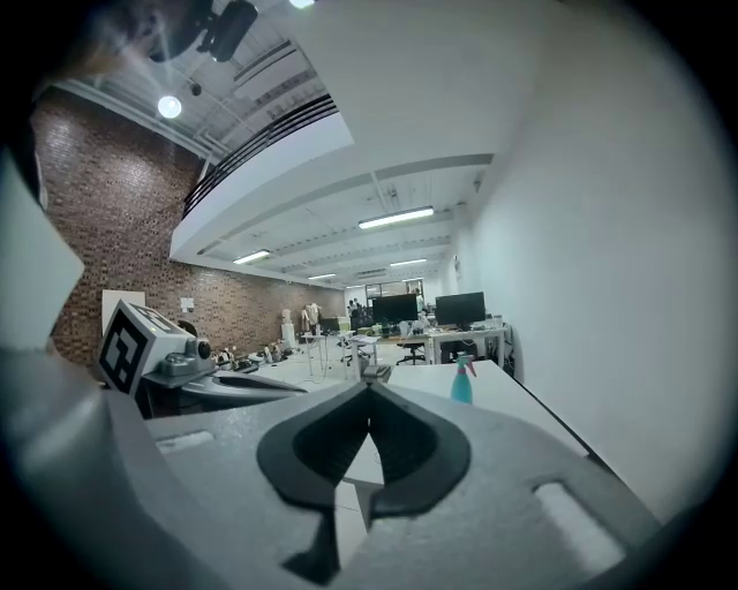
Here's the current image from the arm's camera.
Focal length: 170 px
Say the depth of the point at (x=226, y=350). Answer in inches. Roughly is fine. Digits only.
135
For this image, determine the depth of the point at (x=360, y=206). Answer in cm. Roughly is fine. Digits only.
284
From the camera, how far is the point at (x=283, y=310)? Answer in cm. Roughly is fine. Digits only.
563
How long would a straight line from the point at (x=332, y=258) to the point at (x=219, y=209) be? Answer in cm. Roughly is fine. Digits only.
317
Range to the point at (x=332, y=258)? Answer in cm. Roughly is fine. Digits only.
474
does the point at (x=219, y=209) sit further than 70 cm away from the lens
Yes.
